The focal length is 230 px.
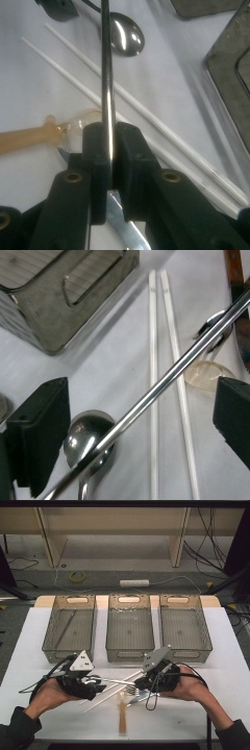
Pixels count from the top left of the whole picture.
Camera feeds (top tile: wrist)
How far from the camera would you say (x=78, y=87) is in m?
0.207

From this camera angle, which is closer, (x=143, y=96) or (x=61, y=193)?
(x=61, y=193)

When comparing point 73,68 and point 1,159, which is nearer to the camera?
point 1,159

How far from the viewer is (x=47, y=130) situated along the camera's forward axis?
173 millimetres

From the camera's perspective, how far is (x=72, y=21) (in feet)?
0.777

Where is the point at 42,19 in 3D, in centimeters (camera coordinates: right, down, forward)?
(-8.9, -11.5, 23.4)

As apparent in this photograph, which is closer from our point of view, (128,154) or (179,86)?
(128,154)

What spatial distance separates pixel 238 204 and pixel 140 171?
0.145 metres

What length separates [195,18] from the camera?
0.850 ft

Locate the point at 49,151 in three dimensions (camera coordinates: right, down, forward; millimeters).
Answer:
(-63, 22, 181)

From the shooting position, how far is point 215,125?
0.697 ft

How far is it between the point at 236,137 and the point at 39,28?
21.8 centimetres

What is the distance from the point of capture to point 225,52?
20.4 centimetres

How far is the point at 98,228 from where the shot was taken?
0.542 feet

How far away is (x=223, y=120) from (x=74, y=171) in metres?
0.177

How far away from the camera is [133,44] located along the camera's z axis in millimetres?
231

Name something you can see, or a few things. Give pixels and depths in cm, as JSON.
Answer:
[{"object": "steel spoon", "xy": [107, 78], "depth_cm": 10.0}, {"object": "amber-handled utensil", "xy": [10, 141], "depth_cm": 16.7}]

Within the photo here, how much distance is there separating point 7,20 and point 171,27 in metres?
0.176
